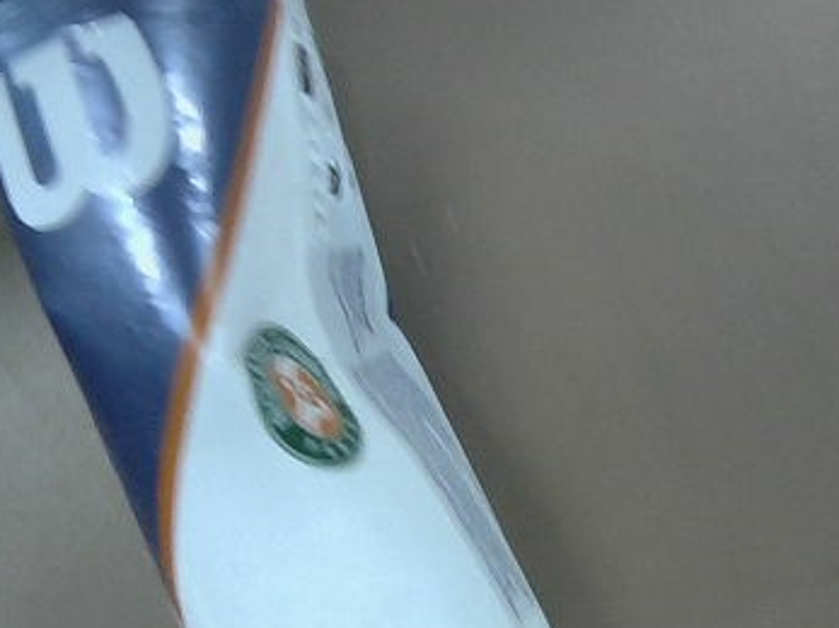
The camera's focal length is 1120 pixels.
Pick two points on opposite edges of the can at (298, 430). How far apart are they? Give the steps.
Real size: about 6.3 cm
Edges: (128, 498), (427, 379)
Size in pixels = sqrt((427 - 128)^2 + (498 - 379)^2) = 322 px
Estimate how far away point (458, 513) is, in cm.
21.3
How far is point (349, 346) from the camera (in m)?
0.21
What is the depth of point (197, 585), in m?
0.20
